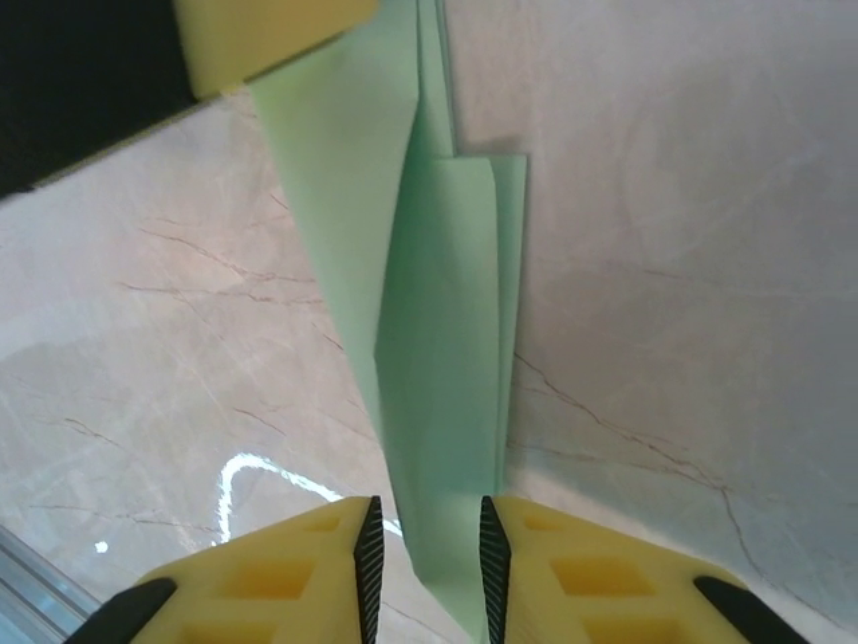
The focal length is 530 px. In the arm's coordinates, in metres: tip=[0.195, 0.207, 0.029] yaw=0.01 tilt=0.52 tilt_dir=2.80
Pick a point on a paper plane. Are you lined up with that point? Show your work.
Paper plane: at (436, 337)
Where the gripper would land: (477, 466)
Offset right in the picture ~ -0.010 m
Offset up in the picture ~ 0.027 m
Picture right, in the arm's axes = (cos(yaw), sin(yaw)) = (cos(0.01), sin(0.01)) = (1.000, 0.010)
Picture up, in the arm's axes = (-sin(yaw), cos(yaw)) = (-0.010, 1.000)
Move = offset right * picture right + offset up * picture up = -0.010 * (1.000, 0.010) + 0.027 * (-0.010, 1.000) = (-0.010, 0.027) m
New position = tip + move = (0.195, 0.207) + (-0.010, 0.027) = (0.185, 0.234) m
Distance to move = sqrt((-0.010)**2 + 0.027**2) = 0.029 m
Lined up (within 0.02 m)? 0.029 >= 0.02, so no
